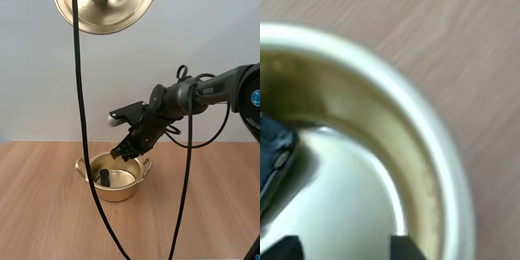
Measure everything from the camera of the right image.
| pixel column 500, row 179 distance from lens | 223 millimeters |
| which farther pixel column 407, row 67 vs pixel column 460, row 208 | pixel column 407, row 67 |
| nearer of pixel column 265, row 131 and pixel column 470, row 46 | pixel column 265, row 131 |
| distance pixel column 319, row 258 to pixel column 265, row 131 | 68 millimeters |
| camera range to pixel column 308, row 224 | 210 millimeters |
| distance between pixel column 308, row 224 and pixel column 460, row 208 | 95 millimeters |
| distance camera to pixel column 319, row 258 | 205 millimeters |
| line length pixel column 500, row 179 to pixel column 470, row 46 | 81 millimeters |
